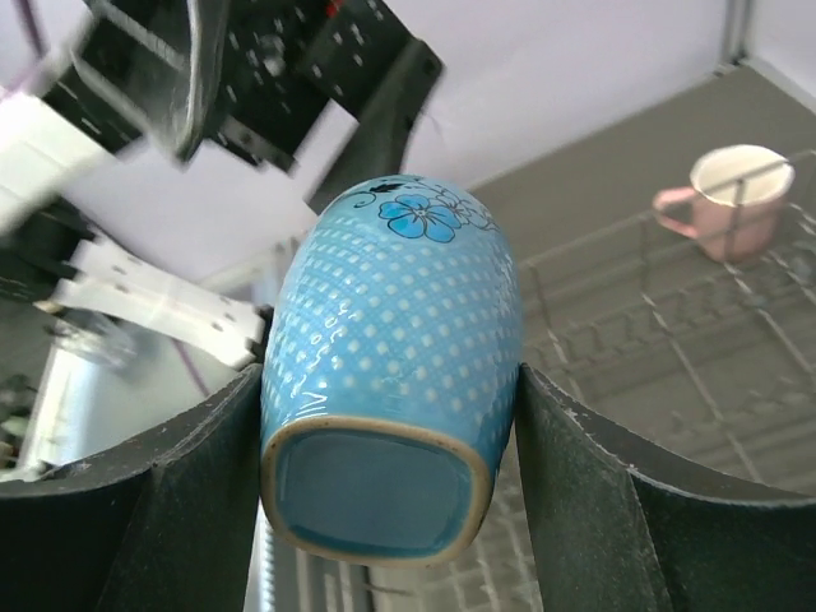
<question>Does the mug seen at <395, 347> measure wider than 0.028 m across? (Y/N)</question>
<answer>Y</answer>
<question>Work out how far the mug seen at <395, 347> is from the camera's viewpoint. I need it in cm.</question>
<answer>10.7 cm.</answer>
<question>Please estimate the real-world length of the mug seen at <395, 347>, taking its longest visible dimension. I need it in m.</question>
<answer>Best guess, 0.111 m.</answer>
